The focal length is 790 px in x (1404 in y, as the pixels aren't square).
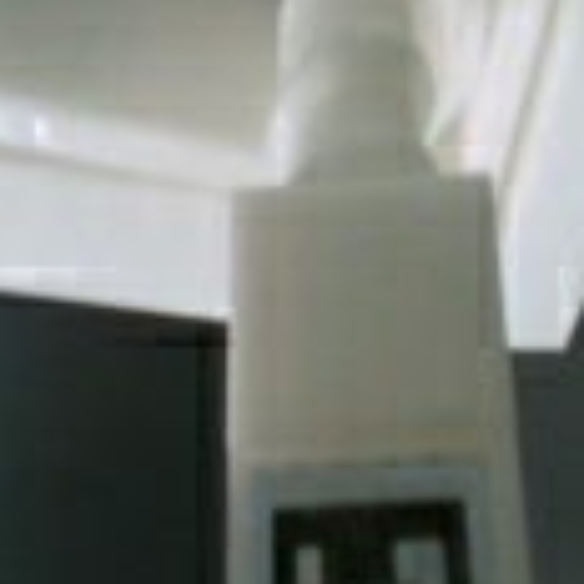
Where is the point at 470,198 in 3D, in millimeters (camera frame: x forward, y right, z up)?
(83, 19, 6)

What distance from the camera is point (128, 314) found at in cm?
20.6

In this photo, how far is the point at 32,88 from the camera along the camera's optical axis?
0.14 meters

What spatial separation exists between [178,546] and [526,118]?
154mm

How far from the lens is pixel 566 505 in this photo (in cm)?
24.7

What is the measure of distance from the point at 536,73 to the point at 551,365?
0.306ft

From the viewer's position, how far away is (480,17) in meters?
0.13

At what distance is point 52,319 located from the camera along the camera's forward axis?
0.21m

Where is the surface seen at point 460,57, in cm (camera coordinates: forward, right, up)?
(12.9, 2.8, 2.2)

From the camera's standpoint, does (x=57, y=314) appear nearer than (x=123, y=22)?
No

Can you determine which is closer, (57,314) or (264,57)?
(264,57)

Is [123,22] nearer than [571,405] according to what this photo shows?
Yes

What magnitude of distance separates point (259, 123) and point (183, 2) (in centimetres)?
2.3

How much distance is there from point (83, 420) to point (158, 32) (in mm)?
94

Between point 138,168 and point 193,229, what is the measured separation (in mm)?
13

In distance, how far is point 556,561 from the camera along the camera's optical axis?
261 millimetres

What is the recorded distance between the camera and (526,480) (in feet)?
0.79

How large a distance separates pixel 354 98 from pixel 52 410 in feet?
0.51

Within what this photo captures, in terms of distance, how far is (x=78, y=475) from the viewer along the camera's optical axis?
0.780 feet

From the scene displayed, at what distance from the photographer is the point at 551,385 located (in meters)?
0.22

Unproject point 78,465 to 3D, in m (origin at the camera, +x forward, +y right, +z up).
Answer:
(0.235, -0.062, -0.029)
